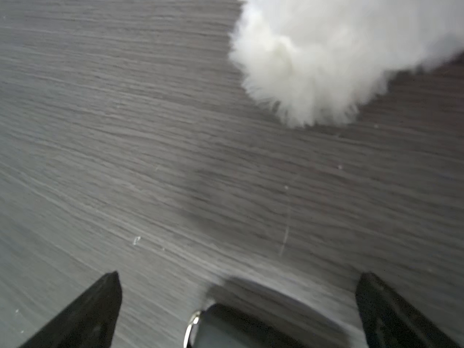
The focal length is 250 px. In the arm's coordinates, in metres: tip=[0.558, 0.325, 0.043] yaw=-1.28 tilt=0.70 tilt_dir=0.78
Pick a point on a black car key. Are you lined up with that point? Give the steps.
Black car key: at (231, 337)
Spot straight below the gripper: (263, 268)
Error right in the picture ≈ -0.012 m
Error up in the picture ≈ -0.025 m
Picture right, in the arm's axes = (cos(yaw), sin(yaw)) = (cos(-1.28), sin(-1.28)) = (0.287, -0.958)
Picture up, in the arm's axes = (-sin(yaw), cos(yaw)) = (0.958, 0.287)
Move = error right · picture right + error up · picture up = -0.012 · (0.287, -0.958) + (-0.025) · (0.958, 0.287) = (-0.027, 0.004) m
Target = tip + move = (0.558, 0.325) + (-0.027, 0.004) = (0.531, 0.329) m
Length of the move = √((-0.027)² + 0.004²) = 0.027 m
Lined up (within 0.02 m)? 0.027 ≥ 0.02, so no
